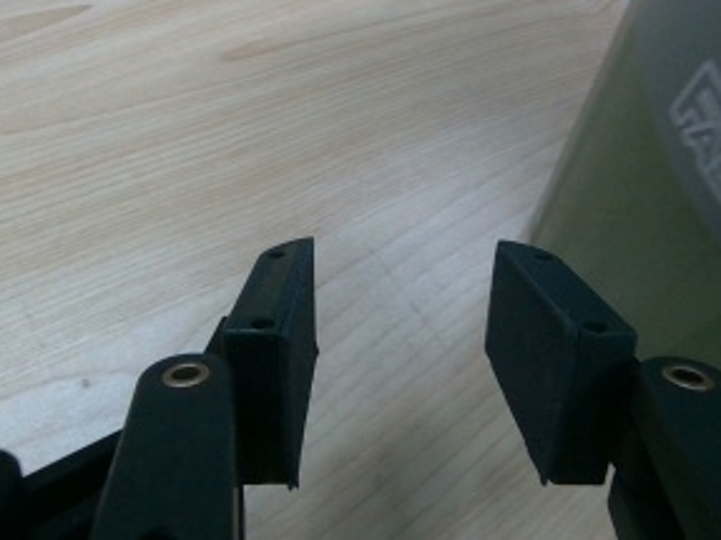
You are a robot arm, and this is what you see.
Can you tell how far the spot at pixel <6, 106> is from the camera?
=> I'd say 191 millimeters.
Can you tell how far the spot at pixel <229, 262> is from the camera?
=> I'd say 168 millimeters.
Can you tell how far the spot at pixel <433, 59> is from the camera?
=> I'd say 225 millimeters.
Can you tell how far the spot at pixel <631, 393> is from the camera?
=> I'd say 73 millimeters.
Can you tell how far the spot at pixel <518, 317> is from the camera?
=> I'd say 92 millimeters.
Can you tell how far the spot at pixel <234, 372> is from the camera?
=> I'd say 77 millimeters.
